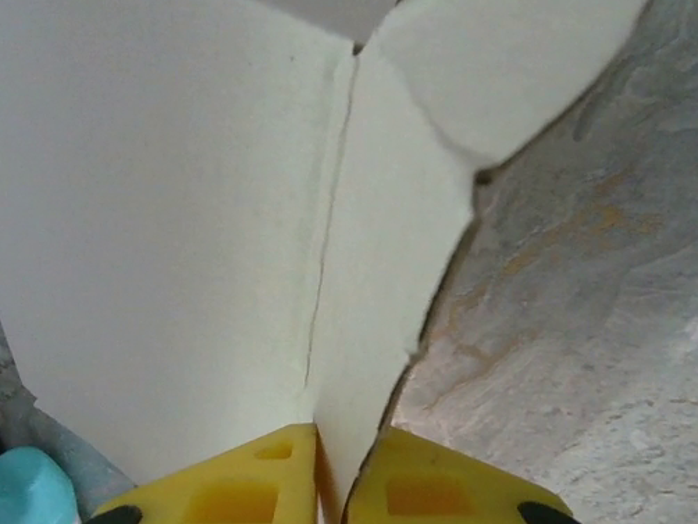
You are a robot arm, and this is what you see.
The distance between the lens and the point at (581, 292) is 4.8 inches.
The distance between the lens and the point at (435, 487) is 2.9 inches.
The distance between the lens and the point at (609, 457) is 5.7 inches.
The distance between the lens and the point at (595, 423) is 5.5 inches.
